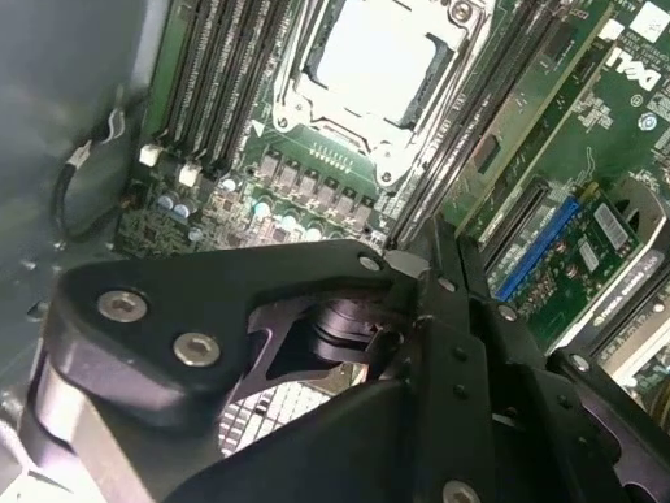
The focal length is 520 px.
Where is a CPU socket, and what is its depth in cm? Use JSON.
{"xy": [383, 47], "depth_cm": 22.0}
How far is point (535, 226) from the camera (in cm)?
26.5
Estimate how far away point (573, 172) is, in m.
0.25
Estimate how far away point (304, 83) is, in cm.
23.1
